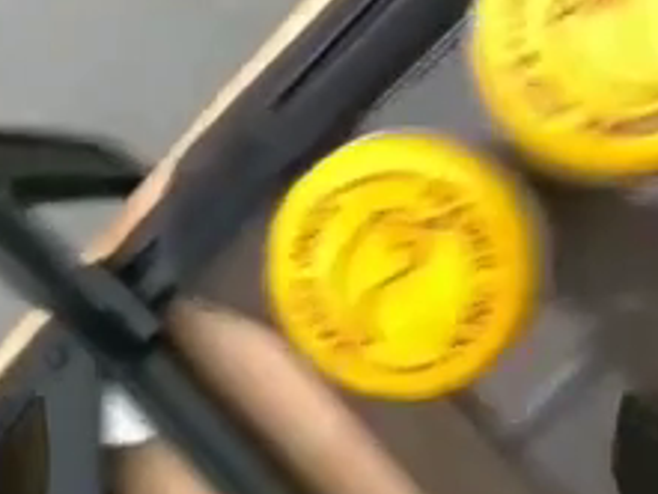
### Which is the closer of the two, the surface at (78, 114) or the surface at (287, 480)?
the surface at (287, 480)

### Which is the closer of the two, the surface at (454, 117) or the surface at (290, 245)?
the surface at (290, 245)

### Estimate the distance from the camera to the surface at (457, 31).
27.3 cm

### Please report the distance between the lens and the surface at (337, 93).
27.6 cm

